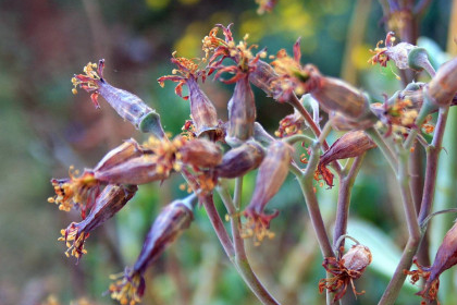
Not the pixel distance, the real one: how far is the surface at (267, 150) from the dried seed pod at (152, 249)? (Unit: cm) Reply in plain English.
The surface at (267, 150) and the dried seed pod at (152, 249) are 2.6 centimeters apart.
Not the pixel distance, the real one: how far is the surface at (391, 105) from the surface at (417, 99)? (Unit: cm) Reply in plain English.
The surface at (391, 105) and the surface at (417, 99) are 0.9 centimeters apart.
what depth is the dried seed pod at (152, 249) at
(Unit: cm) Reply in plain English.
The depth of the dried seed pod at (152, 249) is 16.0 centimeters.
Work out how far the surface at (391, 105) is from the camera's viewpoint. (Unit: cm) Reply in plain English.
The camera is separated from the surface at (391, 105) by 15.9 centimeters.
